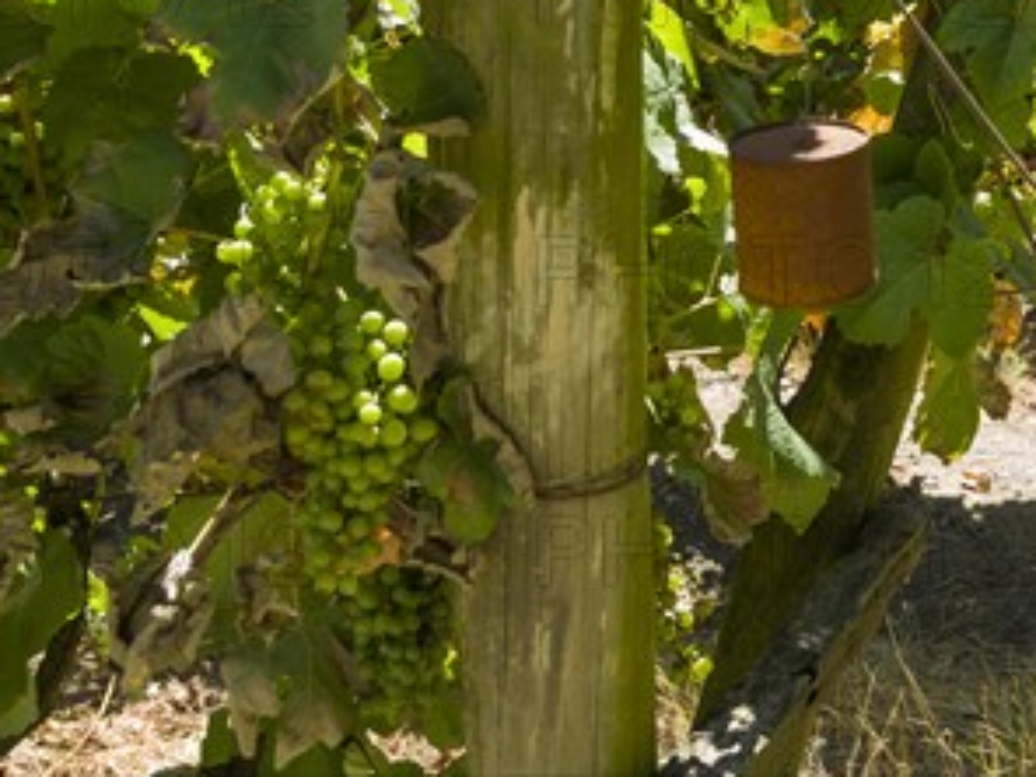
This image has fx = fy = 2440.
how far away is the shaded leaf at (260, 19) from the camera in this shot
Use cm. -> 103.8 centimeters
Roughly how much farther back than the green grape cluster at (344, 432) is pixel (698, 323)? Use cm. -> 37.9 centimeters
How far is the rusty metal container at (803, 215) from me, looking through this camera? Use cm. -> 124.5 centimeters
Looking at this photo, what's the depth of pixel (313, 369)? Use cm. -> 114.8 centimeters
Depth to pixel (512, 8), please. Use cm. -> 107.7 centimeters
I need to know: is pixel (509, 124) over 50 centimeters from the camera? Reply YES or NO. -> YES
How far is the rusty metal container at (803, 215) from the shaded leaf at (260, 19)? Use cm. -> 31.9 centimeters
